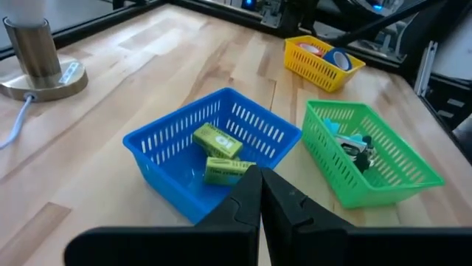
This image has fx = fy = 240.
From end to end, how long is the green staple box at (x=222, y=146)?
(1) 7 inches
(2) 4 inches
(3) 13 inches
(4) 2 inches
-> 4
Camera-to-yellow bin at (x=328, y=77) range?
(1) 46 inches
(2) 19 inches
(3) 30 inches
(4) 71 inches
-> 2
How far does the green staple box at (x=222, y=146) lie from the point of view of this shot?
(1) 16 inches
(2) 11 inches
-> 2
